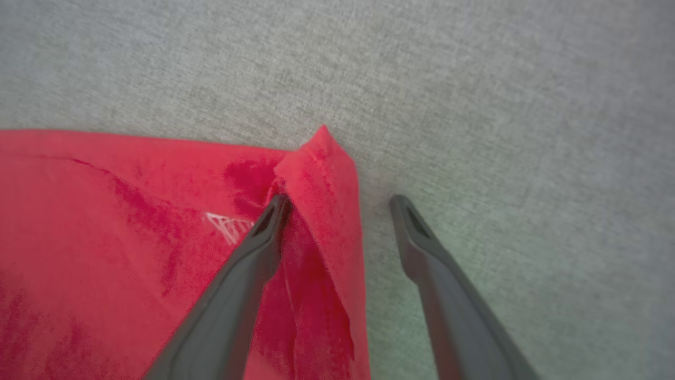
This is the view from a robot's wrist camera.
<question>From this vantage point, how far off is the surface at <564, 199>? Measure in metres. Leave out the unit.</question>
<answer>0.098</answer>
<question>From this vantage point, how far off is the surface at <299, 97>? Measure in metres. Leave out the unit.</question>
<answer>0.102</answer>
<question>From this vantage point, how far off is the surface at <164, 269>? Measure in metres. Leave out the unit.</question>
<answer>0.104</answer>
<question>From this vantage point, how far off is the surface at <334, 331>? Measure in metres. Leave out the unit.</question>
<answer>0.099</answer>
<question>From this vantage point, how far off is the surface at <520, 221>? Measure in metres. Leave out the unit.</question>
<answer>0.098</answer>
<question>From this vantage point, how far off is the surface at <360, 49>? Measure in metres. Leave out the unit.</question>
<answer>0.101</answer>
